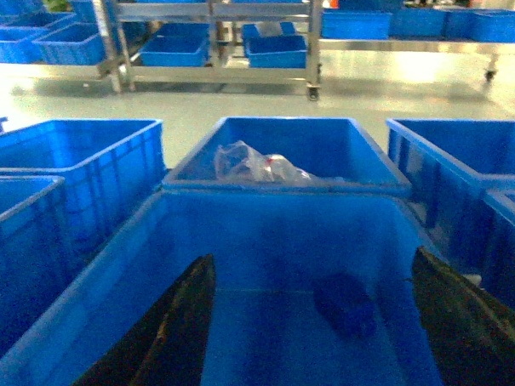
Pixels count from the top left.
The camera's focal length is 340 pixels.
1. How far from the tips of my gripper is the blue bin at (264, 313) (meters)?
approx. 0.394m
